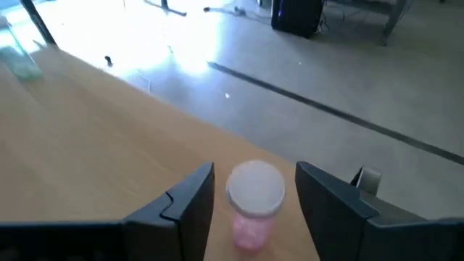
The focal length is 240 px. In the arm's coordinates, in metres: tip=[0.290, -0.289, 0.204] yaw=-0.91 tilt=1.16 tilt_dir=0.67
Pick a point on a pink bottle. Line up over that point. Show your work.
Pink bottle: at (255, 191)
Spot straight below the gripper: (258, 172)
Offset right in the image ~ -0.002 m
Offset up in the image ~ -0.010 m
Image right, in the arm's axes = (cos(yaw), sin(yaw)) = (cos(-0.91), sin(-0.91)) = (0.614, -0.790)
Image up, in the arm's axes = (-sin(yaw), cos(yaw)) = (0.790, 0.614)
Move = offset right * image right + offset up * image up = -0.002 * (0.614, -0.790) + (-0.010) * (0.790, 0.614) = (-0.009, -0.005) m
Goal = tip + move = (0.290, -0.289) + (-0.009, -0.005) = (0.281, -0.294) m
Distance to move = sqrt((-0.009)**2 + (-0.005)**2) = 0.010 m
Lined up before the move (within 0.02 m)? 0.010 < 0.02, so yes
